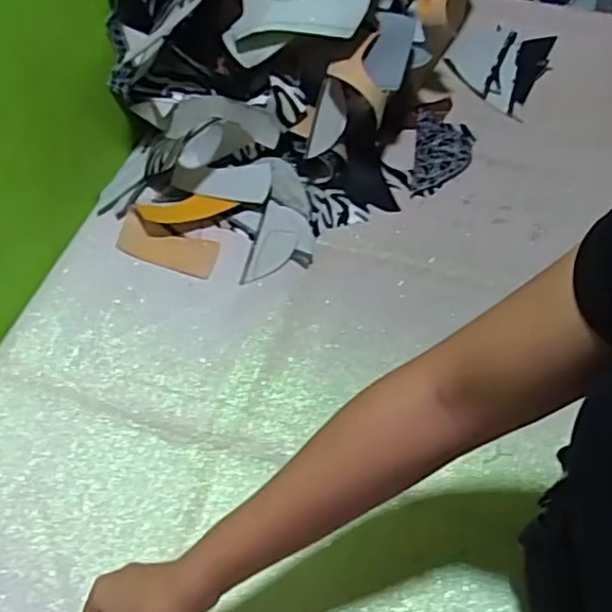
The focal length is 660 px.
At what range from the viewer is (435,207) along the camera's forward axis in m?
0.769

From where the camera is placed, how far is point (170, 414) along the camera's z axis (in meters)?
0.659

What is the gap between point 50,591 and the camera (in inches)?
22.80

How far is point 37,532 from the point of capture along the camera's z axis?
2.000ft

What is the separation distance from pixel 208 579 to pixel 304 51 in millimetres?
531

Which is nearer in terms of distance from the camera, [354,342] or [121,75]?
[354,342]

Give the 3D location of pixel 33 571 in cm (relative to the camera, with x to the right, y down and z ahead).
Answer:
(-23.7, 23.1, 59.1)

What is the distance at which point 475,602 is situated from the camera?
541 millimetres

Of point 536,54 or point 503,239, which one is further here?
point 536,54

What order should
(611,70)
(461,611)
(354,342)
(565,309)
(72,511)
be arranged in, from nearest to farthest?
(565,309) → (461,611) → (72,511) → (354,342) → (611,70)

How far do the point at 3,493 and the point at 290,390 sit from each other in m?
0.281

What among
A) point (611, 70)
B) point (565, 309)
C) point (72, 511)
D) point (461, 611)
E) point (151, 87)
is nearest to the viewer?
point (565, 309)

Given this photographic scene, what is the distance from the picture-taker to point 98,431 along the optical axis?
655 mm

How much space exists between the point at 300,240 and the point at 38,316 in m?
0.295

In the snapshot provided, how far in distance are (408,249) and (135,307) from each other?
31.0cm

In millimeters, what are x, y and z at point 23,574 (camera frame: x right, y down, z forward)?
(-244, 233, 590)

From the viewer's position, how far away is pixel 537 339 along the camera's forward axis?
0.332m

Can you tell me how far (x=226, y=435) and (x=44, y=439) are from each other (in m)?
0.177

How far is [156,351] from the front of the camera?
70.0 cm

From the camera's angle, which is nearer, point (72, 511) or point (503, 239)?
point (72, 511)

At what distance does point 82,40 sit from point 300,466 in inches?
22.71

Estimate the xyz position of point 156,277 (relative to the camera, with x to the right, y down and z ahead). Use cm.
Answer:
(-16.9, -3.2, 75.8)

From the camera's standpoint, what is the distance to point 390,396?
403 millimetres
